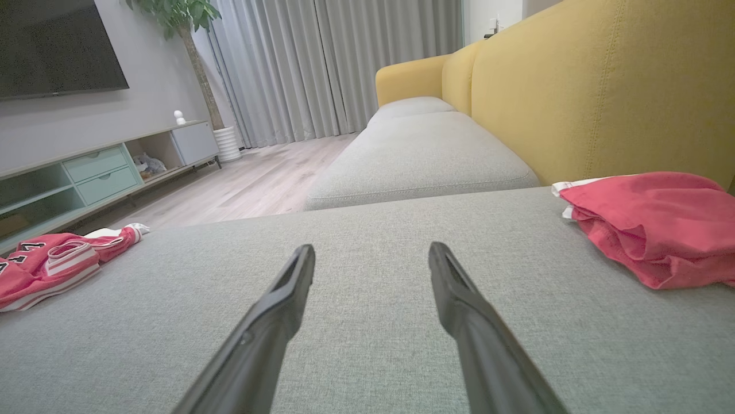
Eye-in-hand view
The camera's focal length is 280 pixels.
Where along the depth axis is point (x=642, y=353), counting from the camera? Round it. Reply in plain English.
=> The depth is 17 cm.
Is point (x=664, y=142) further away from the camera than point (x=460, y=39)? (yes/no)
=> No
Of point (x=614, y=50) and point (x=408, y=274), which is a longer way from the camera? Reply in plain English.
=> Point (x=614, y=50) is further.
Which one is less deep in the scene, point (x=653, y=279) or point (x=263, y=101)? Reply in plain English.
=> Point (x=653, y=279) is nearer.
